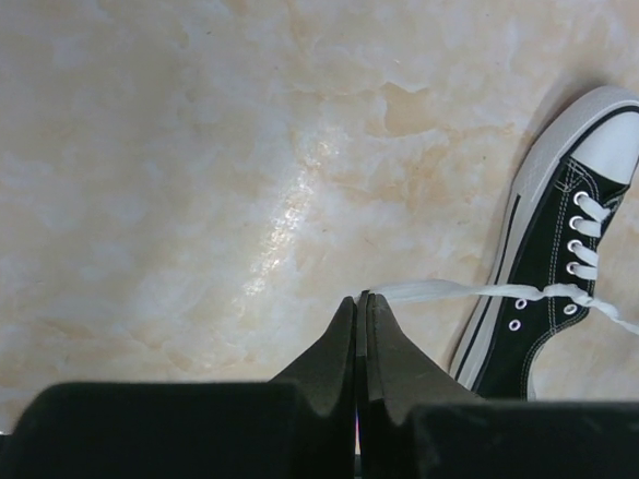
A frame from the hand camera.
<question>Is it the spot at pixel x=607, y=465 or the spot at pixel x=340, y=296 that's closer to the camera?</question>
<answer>the spot at pixel x=607, y=465</answer>
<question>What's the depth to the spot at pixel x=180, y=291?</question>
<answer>25.9 centimetres or so.</answer>
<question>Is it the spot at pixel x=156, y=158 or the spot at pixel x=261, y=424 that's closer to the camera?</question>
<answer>The closer one is the spot at pixel x=261, y=424.</answer>
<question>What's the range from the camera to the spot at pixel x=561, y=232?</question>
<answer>It's roughly 29.8 centimetres from the lens.</answer>
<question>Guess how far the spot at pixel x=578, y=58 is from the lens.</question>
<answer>Its depth is about 29.1 centimetres.</answer>
